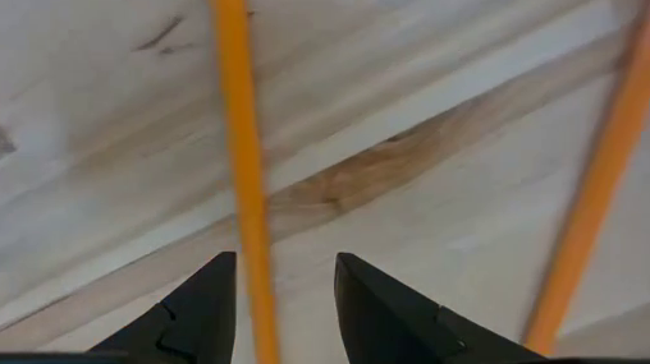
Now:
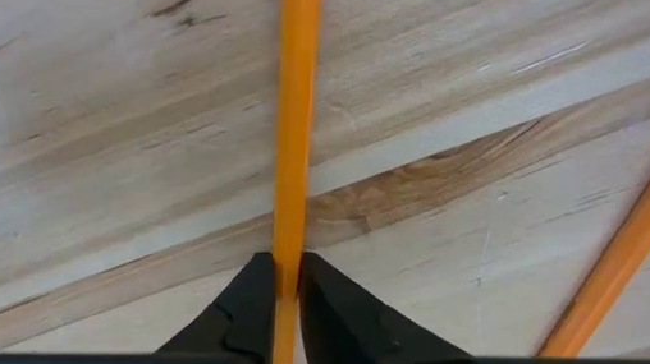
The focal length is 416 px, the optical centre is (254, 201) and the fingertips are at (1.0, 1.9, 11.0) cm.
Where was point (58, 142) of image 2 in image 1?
[76, 158]
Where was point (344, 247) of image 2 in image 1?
[325, 229]
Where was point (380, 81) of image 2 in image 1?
[323, 84]
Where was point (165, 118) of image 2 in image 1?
[157, 130]
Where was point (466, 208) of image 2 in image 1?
[430, 183]
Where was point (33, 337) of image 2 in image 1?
[70, 332]
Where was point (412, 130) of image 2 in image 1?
[360, 122]
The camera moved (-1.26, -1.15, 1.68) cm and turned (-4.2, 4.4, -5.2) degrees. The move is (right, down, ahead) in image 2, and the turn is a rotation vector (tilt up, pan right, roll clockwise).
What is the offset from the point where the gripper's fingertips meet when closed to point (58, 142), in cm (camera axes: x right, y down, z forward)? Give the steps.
Match in image 1: (76, 158)
Lens distortion: small
Corrected for the turn = (76, 158) rotated by (4.2, -4.4, 5.2) degrees = (41, 106)
Disparity in y = 106 - 142 = -36 px
Pixels from centre = 106 - 201 = -95 px
Depth = (focal length · move down - pixels from centre · move ahead) / disparity = (416 · (-1.15) - (-95) · 1.68) / (-36) = (-478.4 - (-159.6)) / (-36) = -318.8 / (-36) = 8.9 cm
Right of the camera = (x - centre x) · depth / focal length = (58 - 254) · 8.9 / 416 = -4.2 cm
Down from the camera = (y - centre y) · depth / focal length = (142 - 201) · 8.9 / 416 = -1.3 cm
From the fingertips = (right, down, depth) - fingertips = (-4.2, -1.3, 8.9) - (1.0, 1.9, 11.0) = (-5.2, -3.2, -2.1) cm
Between the fingers? no
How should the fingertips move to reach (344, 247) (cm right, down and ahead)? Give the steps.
Match in image 1: (325, 229)
Lens distortion: small
Corrected for the turn = (325, 229) rotated by (4.2, -4.4, 5.2) degrees = (291, 203)
Disparity in x = 291 - 344 = -53 px
Pixels from centre = 291 - 254 = 37 px
Depth = (focal length · move right - pixels from centre · move ahead) / disparity = (416 · (-1.26) - 37 · 1.68) / (-53) = (-524.16 - 62.16) / (-53) = -586.32 / (-53) = 11.1 cm
Right of the camera = (x - centre x) · depth / focal length = (344 - 254) · 11.1 / 416 = 2.4 cm
Down from the camera = (y - centre y) · depth / focal length = (247 - 201) · 11.1 / 416 = 1.2 cm
From the fingertips = (right, down, depth) - fingertips = (2.4, 1.2, 11.1) - (1.0, 1.9, 11.0) = (1.4, -0.7, 0.1) cm
Between the fingers? yes
